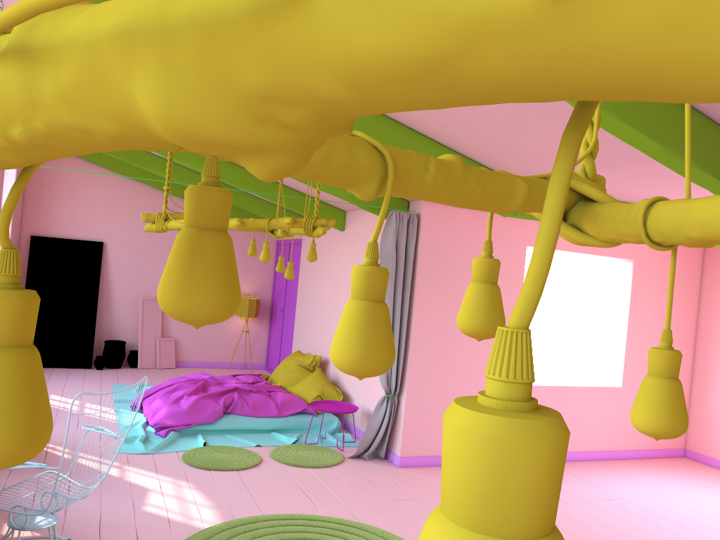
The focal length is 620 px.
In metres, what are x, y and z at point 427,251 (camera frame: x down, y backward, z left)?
(-0.28, -6.82, -0.73)

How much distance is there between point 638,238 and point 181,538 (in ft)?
14.2

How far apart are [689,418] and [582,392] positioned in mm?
1899

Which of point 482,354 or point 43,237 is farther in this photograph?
point 43,237

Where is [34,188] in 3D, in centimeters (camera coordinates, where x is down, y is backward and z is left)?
(-151, -1068, 558)

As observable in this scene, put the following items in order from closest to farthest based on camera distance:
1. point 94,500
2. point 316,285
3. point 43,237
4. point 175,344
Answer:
point 94,500
point 316,285
point 43,237
point 175,344

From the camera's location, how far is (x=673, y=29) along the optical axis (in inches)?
8.2

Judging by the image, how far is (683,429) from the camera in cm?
116

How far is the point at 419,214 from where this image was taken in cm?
685

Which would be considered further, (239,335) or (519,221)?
(239,335)

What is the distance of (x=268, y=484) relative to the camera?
232 inches

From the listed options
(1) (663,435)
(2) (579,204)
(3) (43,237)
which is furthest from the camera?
(3) (43,237)

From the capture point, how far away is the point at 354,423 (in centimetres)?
761

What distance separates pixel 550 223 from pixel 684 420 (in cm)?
104

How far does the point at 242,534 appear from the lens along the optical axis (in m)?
4.63

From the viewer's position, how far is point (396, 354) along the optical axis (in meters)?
6.77

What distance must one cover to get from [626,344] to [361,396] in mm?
3443

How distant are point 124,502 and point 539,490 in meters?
5.57

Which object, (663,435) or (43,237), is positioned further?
(43,237)

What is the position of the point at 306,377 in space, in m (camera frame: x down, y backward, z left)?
(1.39, -8.66, 0.74)

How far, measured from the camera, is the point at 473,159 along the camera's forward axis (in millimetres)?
5014

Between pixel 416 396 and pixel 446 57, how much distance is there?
22.2 ft

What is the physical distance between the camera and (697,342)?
842cm
